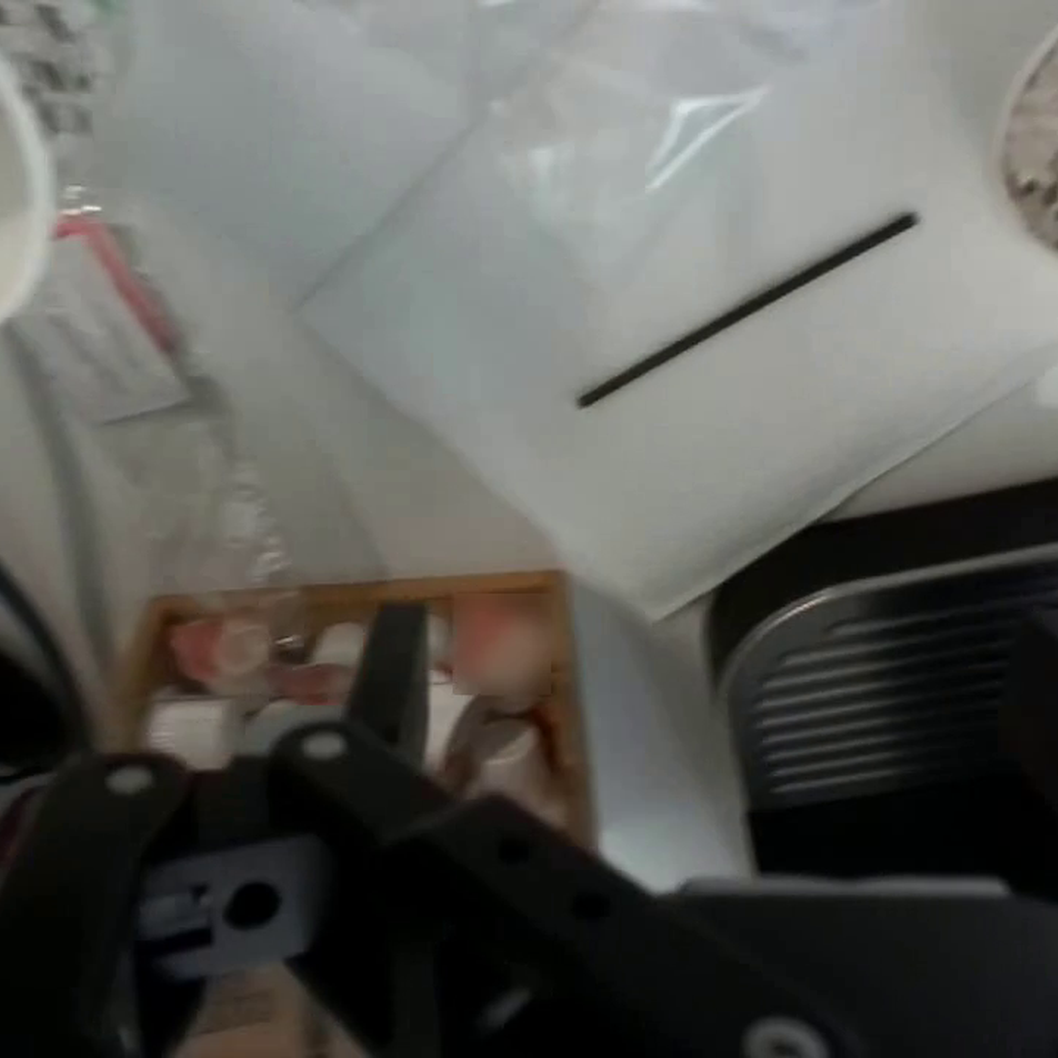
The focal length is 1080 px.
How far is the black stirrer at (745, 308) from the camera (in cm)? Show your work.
Actual size ≈ 12.1 cm
Endpoints: (576, 402), (915, 215)
Size in pixels = √((915 − 576)² + (402 − 215)²) = 387 px
Depth = focal length × actual size / size in pixels = 1080 × 12.1 / 387 = 33.8 cm
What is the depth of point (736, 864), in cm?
54.8
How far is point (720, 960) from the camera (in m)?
0.076
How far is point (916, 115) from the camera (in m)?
0.307
